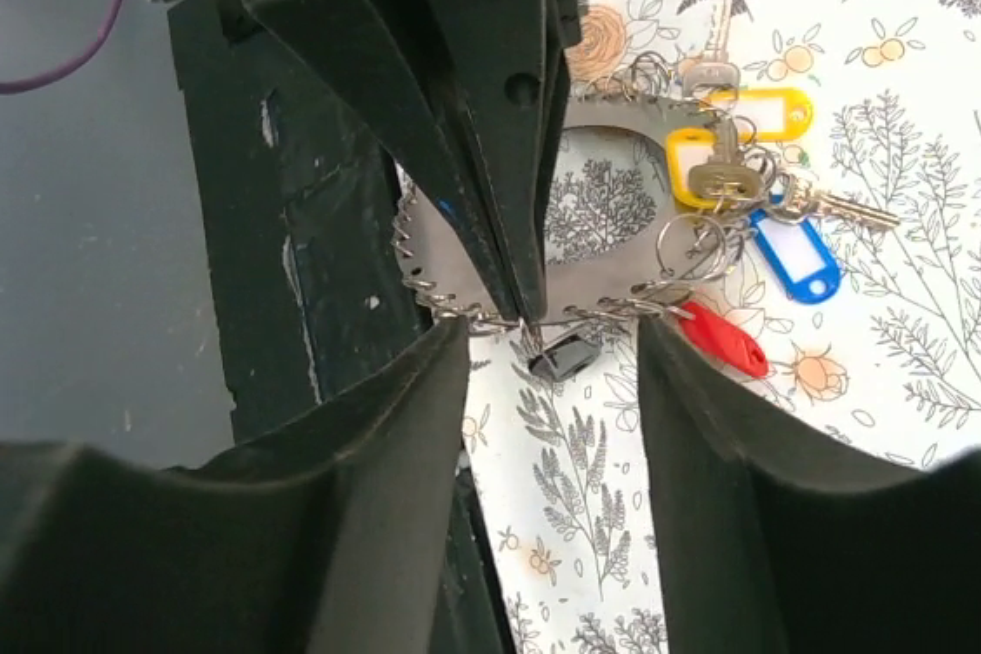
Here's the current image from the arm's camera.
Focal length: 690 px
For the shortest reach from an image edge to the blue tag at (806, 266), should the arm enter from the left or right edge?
right
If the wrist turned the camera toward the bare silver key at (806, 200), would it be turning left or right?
right
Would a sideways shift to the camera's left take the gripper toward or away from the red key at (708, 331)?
away from
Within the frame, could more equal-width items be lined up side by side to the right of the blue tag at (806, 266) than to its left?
no
